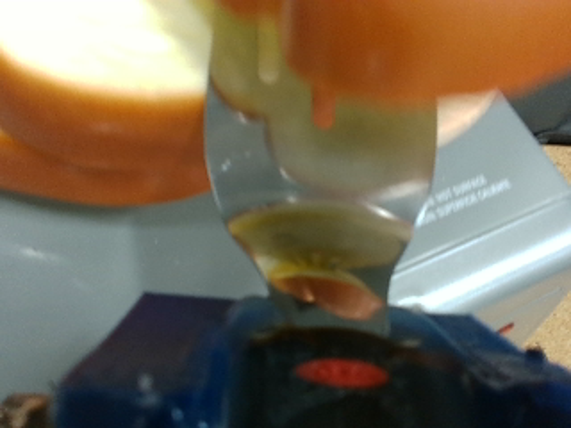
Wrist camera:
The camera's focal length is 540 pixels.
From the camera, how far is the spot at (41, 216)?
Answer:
13.7 centimeters
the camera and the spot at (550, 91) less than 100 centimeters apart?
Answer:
yes
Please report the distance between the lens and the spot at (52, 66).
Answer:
9.6 centimeters
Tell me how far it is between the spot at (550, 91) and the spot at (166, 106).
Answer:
49.3 centimeters
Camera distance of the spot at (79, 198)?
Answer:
12.1 centimeters
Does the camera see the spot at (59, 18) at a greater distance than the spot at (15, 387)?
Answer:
no
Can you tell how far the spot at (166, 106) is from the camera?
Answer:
10.3 centimeters
